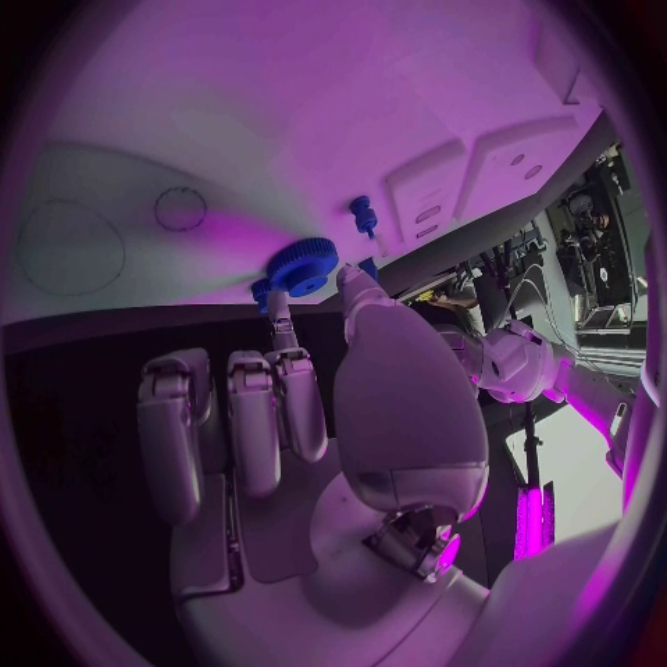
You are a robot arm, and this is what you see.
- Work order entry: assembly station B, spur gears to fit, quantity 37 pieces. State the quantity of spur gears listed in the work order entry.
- The work order lists 37 pieces.
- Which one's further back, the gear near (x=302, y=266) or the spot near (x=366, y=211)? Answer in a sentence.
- Of the gear near (x=302, y=266) and the spot near (x=366, y=211), the one farther from the camera is the gear.
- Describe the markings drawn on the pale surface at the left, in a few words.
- Two thin dark circle outlines
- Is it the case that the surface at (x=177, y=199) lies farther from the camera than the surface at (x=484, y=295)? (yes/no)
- no
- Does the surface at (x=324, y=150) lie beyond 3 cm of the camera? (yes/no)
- yes
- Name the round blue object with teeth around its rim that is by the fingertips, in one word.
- Gear
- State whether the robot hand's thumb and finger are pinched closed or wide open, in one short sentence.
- The thumb and finger are nearly closed in a pinch around the blue part.
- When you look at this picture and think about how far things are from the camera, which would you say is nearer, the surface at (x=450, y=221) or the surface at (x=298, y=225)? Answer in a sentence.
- In the comparison between the surface at (x=450, y=221) and the surface at (x=298, y=225), the closer to the camera is the surface at (x=298, y=225).
